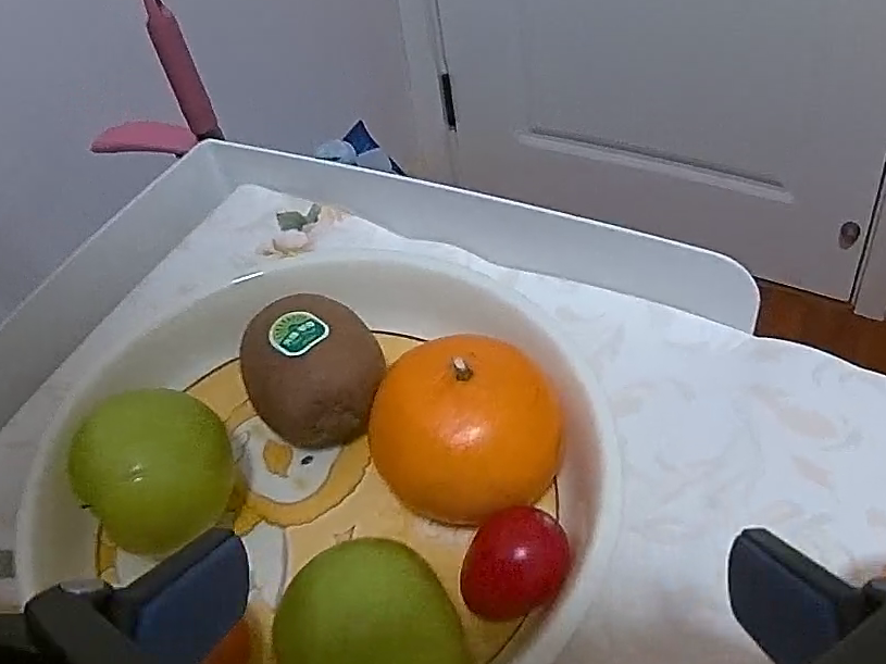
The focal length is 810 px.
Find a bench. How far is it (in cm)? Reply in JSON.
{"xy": [798, 428], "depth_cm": 27.4}
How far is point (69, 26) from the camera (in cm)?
74.2
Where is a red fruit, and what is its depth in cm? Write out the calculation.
Pixel: (512, 563)
Edge pixels: (484, 618), (547, 513)
Size in the image = sqrt((547 - 484)**2 + (618 - 513)**2) = 122 px
Physical size ~ 3.5 cm
Depth = focal length * physical size / size in the image = 810 * 3.5 / 122 = 23.2 cm
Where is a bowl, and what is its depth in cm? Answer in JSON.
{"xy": [576, 384], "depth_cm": 26.0}
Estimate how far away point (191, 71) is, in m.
0.497
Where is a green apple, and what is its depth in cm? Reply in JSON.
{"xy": [369, 637], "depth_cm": 18.6}
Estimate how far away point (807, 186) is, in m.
1.203
